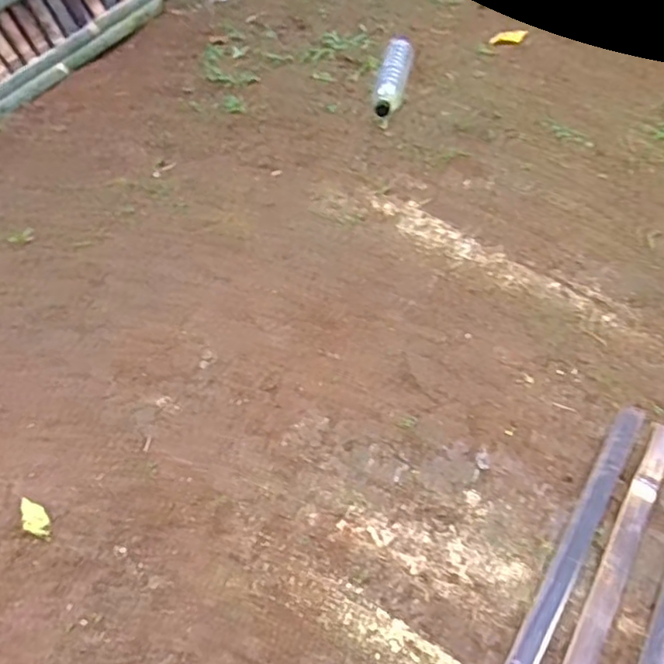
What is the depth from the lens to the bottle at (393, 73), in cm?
129.2
